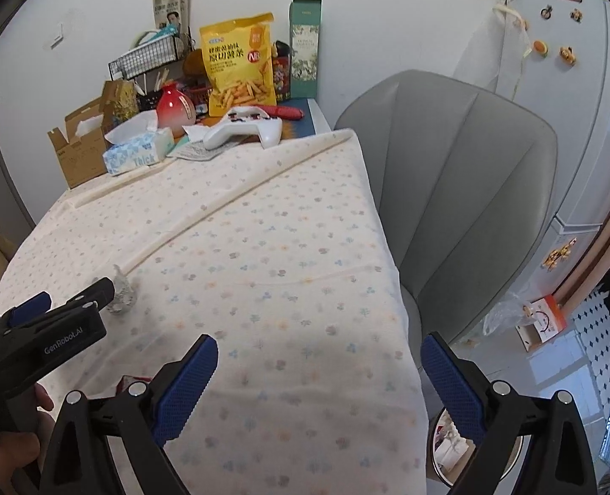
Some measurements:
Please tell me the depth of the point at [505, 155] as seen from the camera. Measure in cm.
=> about 30.8cm
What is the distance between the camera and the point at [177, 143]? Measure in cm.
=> about 48.4cm
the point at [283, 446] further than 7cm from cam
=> yes
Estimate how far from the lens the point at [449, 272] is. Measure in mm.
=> about 432mm
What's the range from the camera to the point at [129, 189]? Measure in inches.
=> about 14.9in
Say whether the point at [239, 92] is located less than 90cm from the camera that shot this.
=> yes
